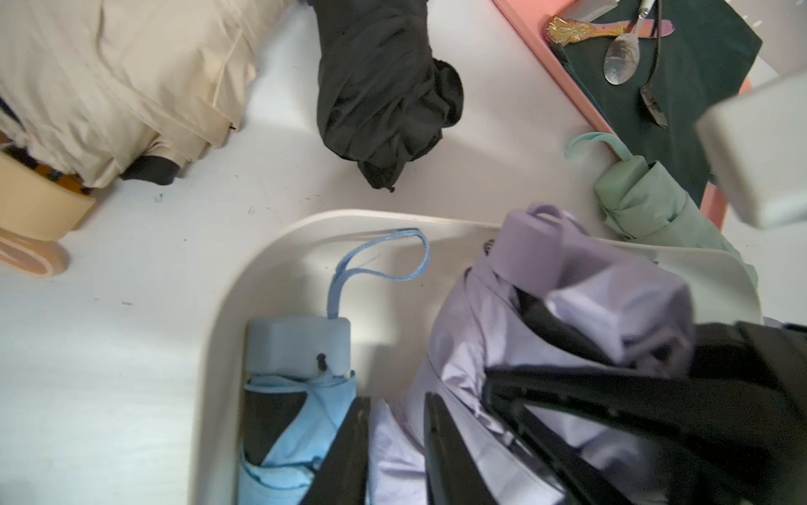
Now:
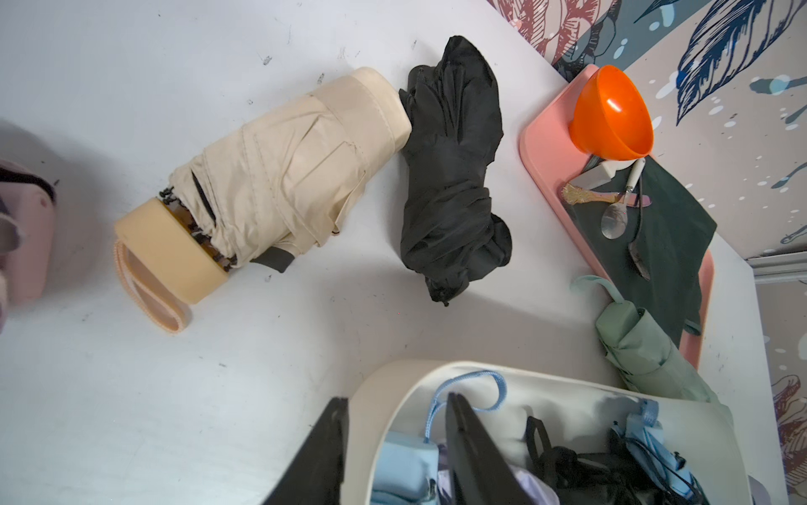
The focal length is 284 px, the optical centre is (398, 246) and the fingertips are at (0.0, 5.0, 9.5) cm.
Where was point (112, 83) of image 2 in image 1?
out of view
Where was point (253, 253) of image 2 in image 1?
[110, 164]
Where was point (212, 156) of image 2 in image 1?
out of view
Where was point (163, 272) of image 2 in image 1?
out of view
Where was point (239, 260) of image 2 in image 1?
[86, 175]
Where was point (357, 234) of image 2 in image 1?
[268, 126]
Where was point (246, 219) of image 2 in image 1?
[66, 114]
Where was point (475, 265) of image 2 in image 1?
[411, 129]
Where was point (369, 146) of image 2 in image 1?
out of view
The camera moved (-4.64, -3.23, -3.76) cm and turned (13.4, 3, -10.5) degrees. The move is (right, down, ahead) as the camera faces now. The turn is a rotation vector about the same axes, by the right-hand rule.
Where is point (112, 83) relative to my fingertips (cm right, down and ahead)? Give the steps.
Same point in image 1: out of view, so can't triangulate
Depth ≈ 16.9 cm
Right of the camera ≈ -17.1 cm
Down from the camera ≈ -9.2 cm
Offset = (right, down, depth) - fingertips = (-17.1, -9.2, 16.9) - (0.0, 5.0, 9.5) = (-17.1, -14.2, 7.4) cm
Is that point where the fingertips would close? no
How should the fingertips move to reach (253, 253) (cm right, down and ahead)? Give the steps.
Same point in image 1: (110, 164)
Lens distortion: small
Without the rotation = (110, 164) rotated by (-13.4, -3, 10.5) degrees = (111, 179)
Disparity in x = 111 - 253 = -142 px
Pixels from centre = 111 - 398 = -287 px
Depth = (focal length × move right - pixels from centre × move ahead) / disparity = (284 × (-4.64) - (-287) × (-3.76)) / (-142) = (-1317.76 - 1079.12) / (-142) = -2396.88 / (-142) = 16.9 cm
Right of the camera = (x - centre x) × depth / focal length = (253 - 398) × 16.9 / 284 = -8.6 cm
Down from the camera = (y - centre y) × depth / focal length = (253 - 246) × 16.9 / 284 = 0.4 cm
Offset = (right, down, depth) - fingertips = (-8.6, 0.4, 16.9) - (0.0, 5.0, 9.5) = (-8.6, -4.6, 7.4) cm
Is that point where the fingertips would close? no
